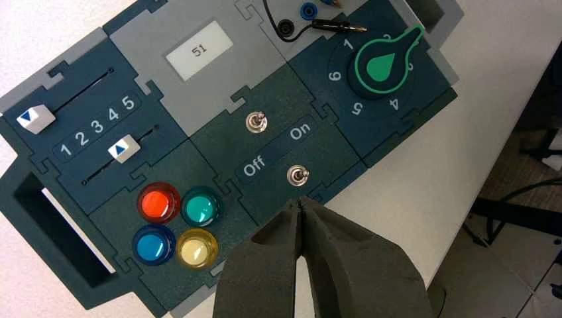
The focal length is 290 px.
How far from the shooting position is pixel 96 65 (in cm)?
22.1

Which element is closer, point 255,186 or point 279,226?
point 279,226

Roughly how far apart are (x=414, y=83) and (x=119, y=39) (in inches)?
9.45

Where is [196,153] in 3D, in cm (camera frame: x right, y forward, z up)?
(-6.6, 22.8, 0.5)

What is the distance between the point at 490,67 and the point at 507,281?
0.349 m

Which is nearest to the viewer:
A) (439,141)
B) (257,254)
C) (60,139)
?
(257,254)

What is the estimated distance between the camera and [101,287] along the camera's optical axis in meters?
0.223

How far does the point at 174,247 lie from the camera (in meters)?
0.226

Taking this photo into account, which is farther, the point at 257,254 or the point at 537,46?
the point at 537,46

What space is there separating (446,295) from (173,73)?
58.8 centimetres

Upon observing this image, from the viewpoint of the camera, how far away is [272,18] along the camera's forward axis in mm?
230

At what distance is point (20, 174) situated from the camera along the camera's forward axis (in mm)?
219

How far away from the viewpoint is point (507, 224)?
519mm

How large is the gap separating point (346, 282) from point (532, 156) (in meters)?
1.525

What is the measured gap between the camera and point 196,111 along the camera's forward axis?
8.95 inches

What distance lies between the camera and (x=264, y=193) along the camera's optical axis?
0.760ft

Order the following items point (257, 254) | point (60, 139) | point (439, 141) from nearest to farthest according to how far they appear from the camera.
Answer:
point (257, 254), point (60, 139), point (439, 141)

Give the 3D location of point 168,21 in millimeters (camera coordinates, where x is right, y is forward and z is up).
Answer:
(-88, 225, 110)

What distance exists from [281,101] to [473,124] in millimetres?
246

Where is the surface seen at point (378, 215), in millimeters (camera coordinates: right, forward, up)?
(111, 326, -63)

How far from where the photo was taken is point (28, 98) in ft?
0.713

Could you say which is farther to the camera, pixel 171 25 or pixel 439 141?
pixel 439 141

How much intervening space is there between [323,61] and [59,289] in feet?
1.155
